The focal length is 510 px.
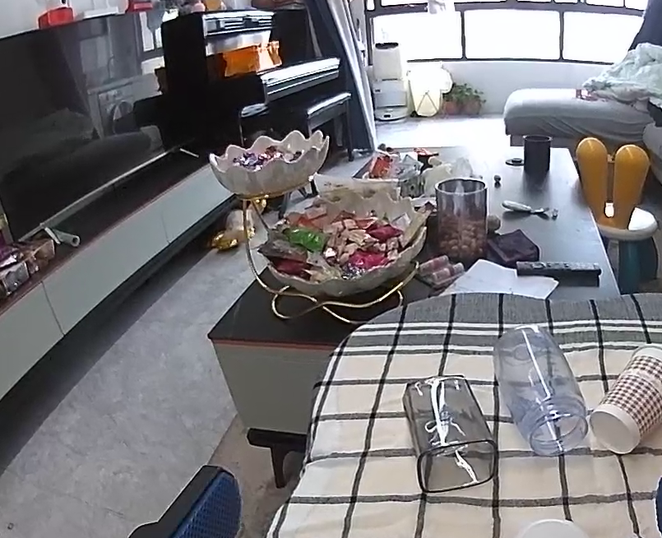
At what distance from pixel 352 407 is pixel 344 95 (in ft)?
9.873

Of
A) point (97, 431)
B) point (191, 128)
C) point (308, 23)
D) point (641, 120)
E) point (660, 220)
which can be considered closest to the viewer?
point (97, 431)

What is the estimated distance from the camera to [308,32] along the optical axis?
3.385m

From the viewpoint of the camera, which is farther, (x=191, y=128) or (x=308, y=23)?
(x=308, y=23)

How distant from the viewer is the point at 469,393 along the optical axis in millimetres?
419

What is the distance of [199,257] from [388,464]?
1.964m

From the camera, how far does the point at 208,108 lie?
2.454 m

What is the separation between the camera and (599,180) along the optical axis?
132.9 cm

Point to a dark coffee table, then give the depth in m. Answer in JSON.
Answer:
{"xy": [578, 229], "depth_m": 1.024}

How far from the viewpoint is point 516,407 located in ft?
1.354

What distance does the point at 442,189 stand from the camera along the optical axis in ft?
3.139

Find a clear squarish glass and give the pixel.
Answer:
[451,443]

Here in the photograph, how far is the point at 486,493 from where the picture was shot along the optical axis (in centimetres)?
37.9

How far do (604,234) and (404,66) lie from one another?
3762mm

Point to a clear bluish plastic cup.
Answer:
(541, 390)

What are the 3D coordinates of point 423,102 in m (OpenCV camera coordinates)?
(0.826, -1.608, 4.617)

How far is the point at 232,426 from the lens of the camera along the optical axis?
48.50 inches

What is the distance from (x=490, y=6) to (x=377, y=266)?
4.309 m

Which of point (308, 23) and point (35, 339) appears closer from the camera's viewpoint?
point (35, 339)

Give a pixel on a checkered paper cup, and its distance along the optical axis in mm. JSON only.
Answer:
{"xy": [644, 398], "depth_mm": 366}

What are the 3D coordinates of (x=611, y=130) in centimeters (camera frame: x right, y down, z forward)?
(135.8, -73.9, 219.1)
